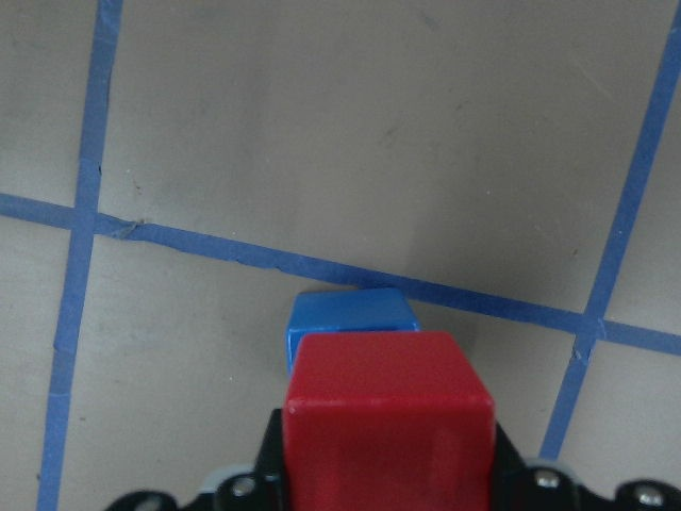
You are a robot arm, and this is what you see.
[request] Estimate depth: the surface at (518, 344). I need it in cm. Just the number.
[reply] 23.4
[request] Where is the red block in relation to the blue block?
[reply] The red block is in front of the blue block and partly hides it from the camera.
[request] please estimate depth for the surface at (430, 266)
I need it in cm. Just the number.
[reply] 22.6
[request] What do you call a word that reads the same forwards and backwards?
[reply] A palindrome
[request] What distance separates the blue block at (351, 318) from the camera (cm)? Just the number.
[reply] 18.8
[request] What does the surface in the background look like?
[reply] Plain grey with blue tape lines
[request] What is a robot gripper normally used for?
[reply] It is normally used for grasping and moving objects.
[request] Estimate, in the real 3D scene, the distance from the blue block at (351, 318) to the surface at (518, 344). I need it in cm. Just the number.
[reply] 9.4
